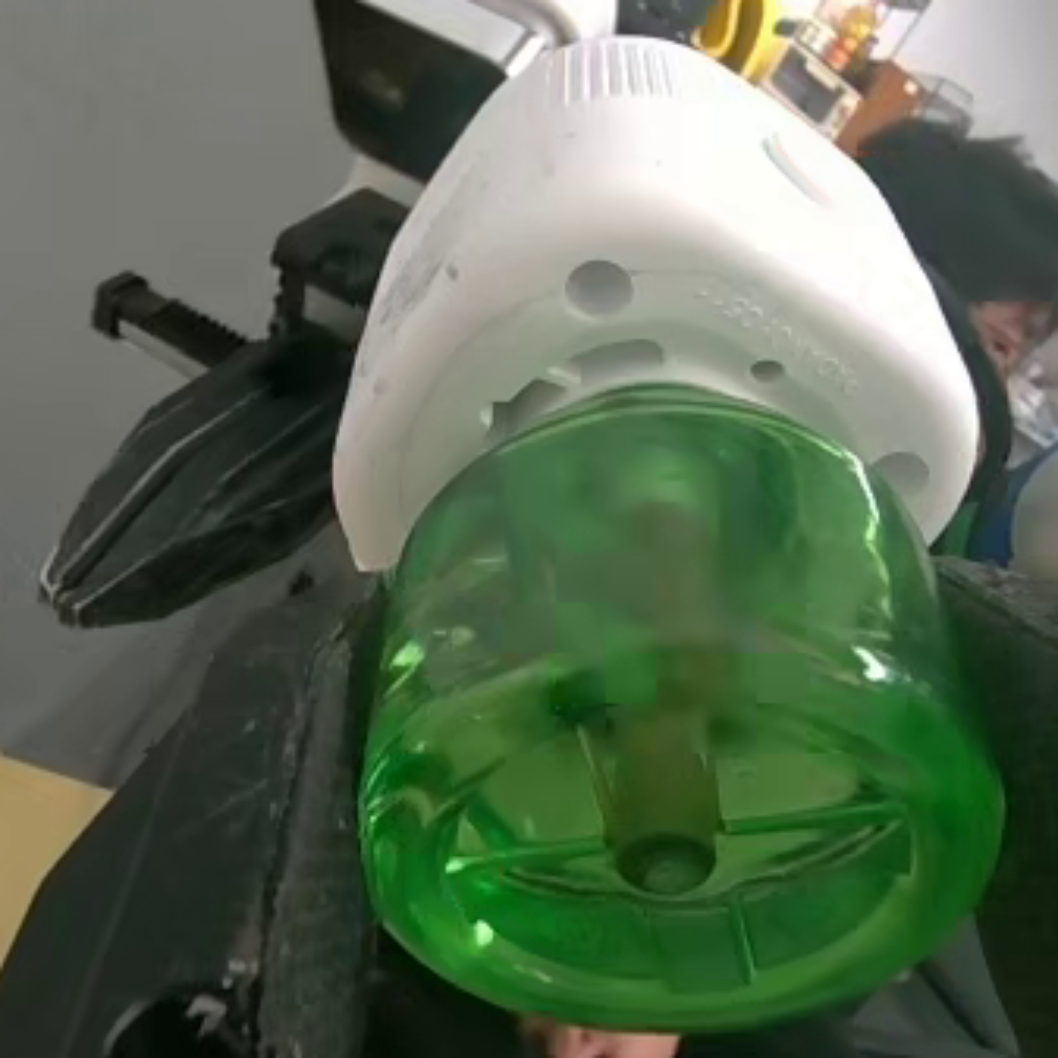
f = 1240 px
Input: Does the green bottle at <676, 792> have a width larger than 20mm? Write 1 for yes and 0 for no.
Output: 1
